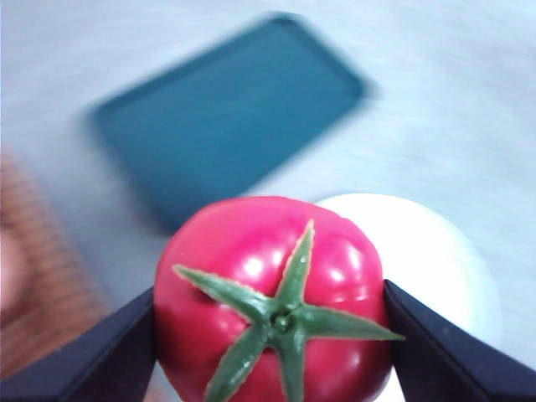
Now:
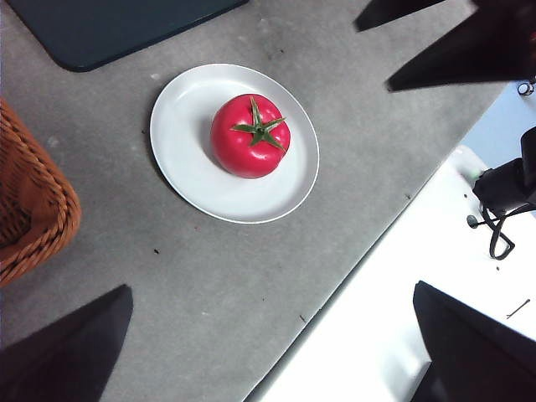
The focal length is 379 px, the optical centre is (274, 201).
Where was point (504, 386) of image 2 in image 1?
on the gripper
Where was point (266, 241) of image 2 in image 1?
out of view
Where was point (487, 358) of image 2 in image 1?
on the gripper
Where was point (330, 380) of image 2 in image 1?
out of view
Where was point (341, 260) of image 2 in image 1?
out of view
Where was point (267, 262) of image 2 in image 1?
out of view
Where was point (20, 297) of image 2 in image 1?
out of view
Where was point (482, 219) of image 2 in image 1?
out of view
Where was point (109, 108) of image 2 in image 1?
hidden
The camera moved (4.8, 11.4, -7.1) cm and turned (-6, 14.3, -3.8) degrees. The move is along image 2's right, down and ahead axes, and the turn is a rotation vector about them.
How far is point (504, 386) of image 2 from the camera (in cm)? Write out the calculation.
Match in image 1: it moves with the camera, so can't triangulate
Estimated depth: about 8.0 cm
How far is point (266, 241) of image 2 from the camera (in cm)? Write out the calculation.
Match in image 1: out of view, so can't triangulate
Estimated depth: about 40.1 cm
